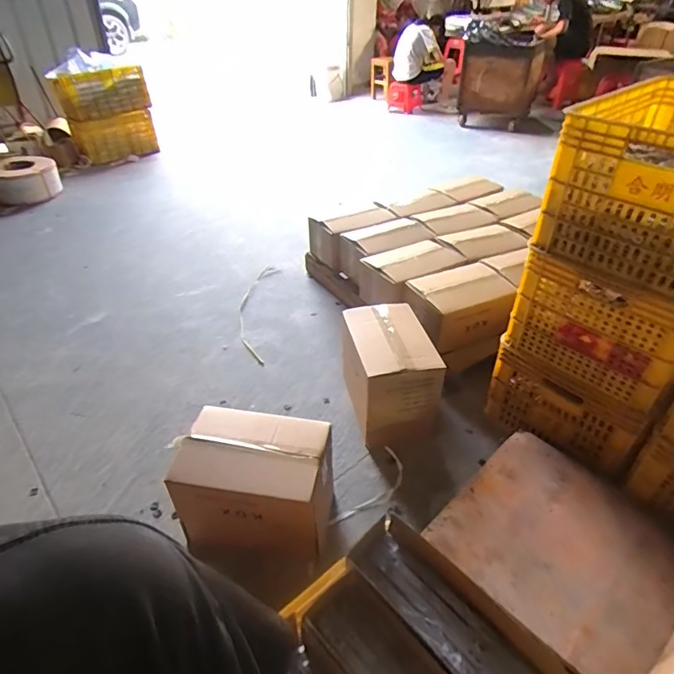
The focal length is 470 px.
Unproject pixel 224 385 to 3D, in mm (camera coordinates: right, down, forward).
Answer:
(-392, 169, 1628)

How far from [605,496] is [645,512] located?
9.5cm

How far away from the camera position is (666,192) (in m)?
0.868

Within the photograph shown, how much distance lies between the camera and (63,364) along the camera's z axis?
5.345ft

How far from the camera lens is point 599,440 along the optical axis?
47.86 inches

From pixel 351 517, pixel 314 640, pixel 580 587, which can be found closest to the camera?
pixel 314 640

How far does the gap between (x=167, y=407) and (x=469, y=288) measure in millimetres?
1073

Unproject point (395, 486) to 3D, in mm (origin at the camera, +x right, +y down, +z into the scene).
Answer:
(162, 418, 1307)

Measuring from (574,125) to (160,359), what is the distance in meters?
1.466

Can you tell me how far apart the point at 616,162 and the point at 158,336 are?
1562 mm

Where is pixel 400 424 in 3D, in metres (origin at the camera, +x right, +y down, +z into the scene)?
(0.191, 0.260, 1.401)

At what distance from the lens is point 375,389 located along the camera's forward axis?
1.283 m

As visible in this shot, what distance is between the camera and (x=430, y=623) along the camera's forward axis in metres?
0.628

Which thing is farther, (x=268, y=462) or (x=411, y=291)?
(x=411, y=291)

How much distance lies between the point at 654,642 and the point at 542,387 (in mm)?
604

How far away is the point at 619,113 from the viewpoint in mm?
1129

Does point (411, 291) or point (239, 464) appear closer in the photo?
point (239, 464)

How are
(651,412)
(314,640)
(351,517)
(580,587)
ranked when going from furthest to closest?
(351,517), (651,412), (580,587), (314,640)

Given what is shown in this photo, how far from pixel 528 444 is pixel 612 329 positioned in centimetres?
38.5

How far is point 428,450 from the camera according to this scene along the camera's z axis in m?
1.379

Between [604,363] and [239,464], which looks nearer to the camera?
[239,464]

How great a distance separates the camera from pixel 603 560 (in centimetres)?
102.8

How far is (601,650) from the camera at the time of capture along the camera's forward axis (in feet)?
2.936
